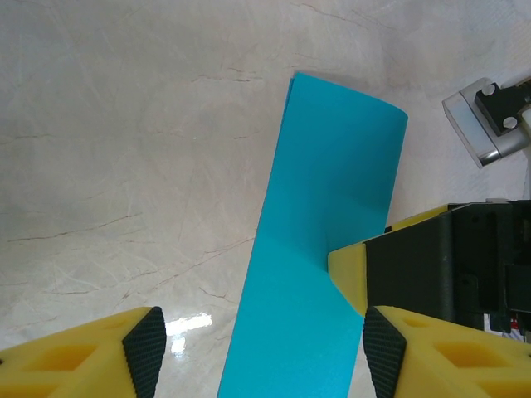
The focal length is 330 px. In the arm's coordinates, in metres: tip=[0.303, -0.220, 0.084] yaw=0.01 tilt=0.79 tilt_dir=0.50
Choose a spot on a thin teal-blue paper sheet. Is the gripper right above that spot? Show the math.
Thin teal-blue paper sheet: pixel (294, 344)
Spot straight below the gripper: (161, 269)
Offset right in the image ≈ 0.079 m
Offset up in the image ≈ -0.064 m
Image right, in the arm's axes = (cos(yaw), sin(yaw)) = (cos(0.01), sin(0.01)) = (1.000, 0.010)
Image up, in the arm's axes = (-sin(yaw), cos(yaw)) = (-0.010, 1.000)
Move = offset right × image right + offset up × image up = 0.079 × (1.000, 0.010) + (-0.064) × (-0.010, 1.000) = (0.080, -0.063) m
New position = tip + move = (0.303, -0.220) + (0.080, -0.063) = (0.383, -0.283) m
Distance to move = √(0.080² + (-0.063)²) = 0.102 m
Lined up (within 0.02 m)? 0.102 ≥ 0.02, so no
